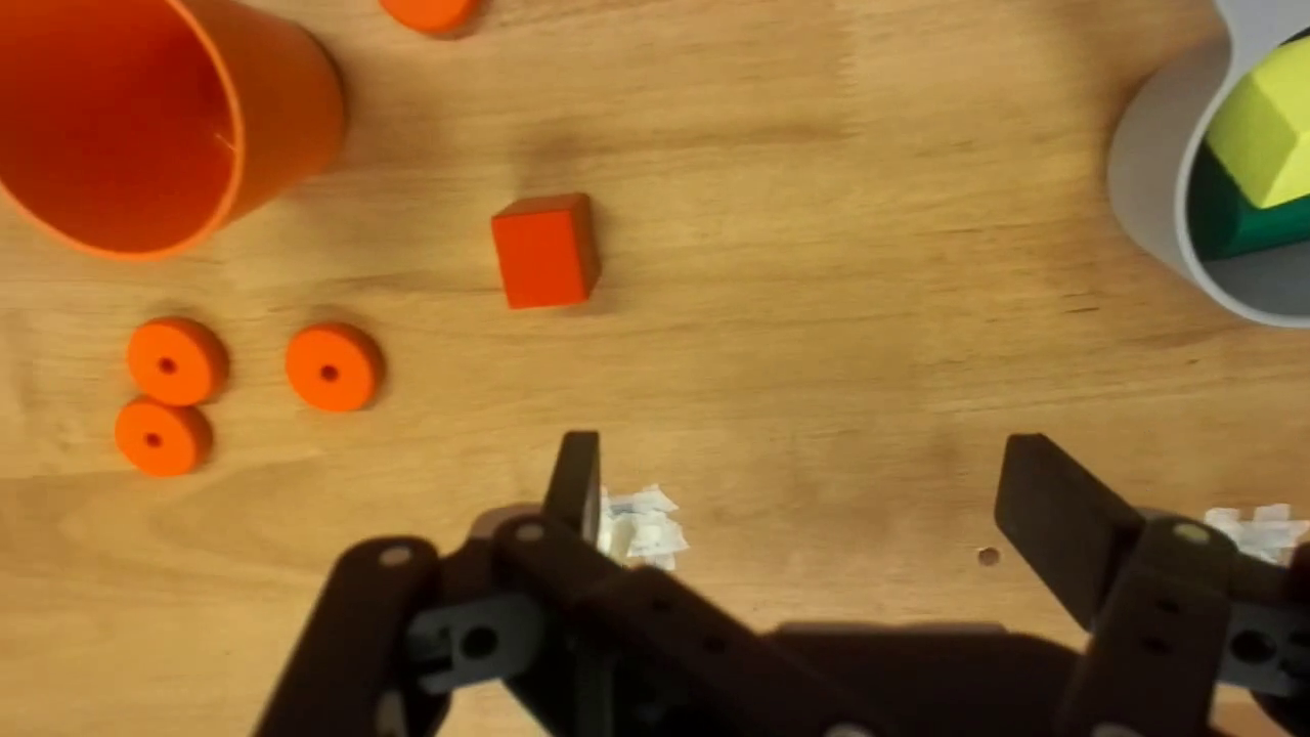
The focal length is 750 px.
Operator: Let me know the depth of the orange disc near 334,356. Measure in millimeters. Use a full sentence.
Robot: The distance between the lens and the orange disc near 334,356 is 296mm.
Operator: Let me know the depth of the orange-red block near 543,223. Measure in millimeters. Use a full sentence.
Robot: The distance between the lens and the orange-red block near 543,223 is 244mm.
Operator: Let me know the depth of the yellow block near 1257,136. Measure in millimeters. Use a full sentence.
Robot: The distance between the lens and the yellow block near 1257,136 is 204mm.
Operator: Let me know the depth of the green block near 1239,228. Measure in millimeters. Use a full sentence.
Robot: The distance between the lens and the green block near 1239,228 is 234mm.
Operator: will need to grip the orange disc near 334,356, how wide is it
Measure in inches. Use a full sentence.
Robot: The real-world width of the orange disc near 334,356 is close to 1.5in.
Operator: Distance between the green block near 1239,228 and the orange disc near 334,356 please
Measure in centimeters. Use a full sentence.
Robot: The distance separating the green block near 1239,228 and the orange disc near 334,356 is roughly 31.7cm.
